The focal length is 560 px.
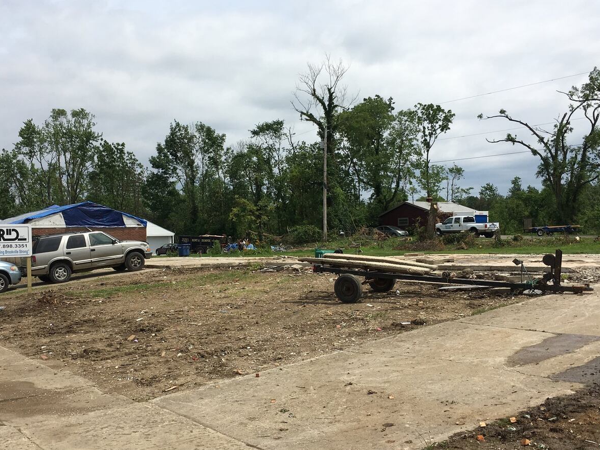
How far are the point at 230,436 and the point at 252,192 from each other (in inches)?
2567

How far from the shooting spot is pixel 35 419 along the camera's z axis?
18.4 feet

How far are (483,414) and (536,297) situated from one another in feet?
22.3

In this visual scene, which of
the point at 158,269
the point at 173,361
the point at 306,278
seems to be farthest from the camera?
the point at 158,269

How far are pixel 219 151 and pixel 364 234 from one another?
3932 centimetres

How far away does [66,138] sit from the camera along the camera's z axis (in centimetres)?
7405

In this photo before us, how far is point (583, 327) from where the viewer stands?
336 inches

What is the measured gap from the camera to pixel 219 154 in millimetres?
76450

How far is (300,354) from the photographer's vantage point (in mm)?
8017

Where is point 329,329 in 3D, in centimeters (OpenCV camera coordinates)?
(50, 176, 953)

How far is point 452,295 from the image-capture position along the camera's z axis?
1222 centimetres

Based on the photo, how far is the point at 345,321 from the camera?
10016 mm

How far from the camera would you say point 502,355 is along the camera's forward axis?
23.7 feet

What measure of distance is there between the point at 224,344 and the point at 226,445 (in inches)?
156

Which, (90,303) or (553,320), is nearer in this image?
(553,320)

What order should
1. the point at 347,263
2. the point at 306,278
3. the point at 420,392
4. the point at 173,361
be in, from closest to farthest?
the point at 420,392 < the point at 173,361 < the point at 347,263 < the point at 306,278

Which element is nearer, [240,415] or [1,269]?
[240,415]

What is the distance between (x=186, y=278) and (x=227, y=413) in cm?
1335

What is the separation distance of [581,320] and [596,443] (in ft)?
16.6

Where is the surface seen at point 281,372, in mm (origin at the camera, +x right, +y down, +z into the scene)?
(-235, 1866, 7088)

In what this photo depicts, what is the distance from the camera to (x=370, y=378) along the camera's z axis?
656cm

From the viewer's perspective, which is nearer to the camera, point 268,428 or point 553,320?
point 268,428

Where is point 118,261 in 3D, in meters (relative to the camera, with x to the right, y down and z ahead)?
(-7.08, 1.41, 21.76)
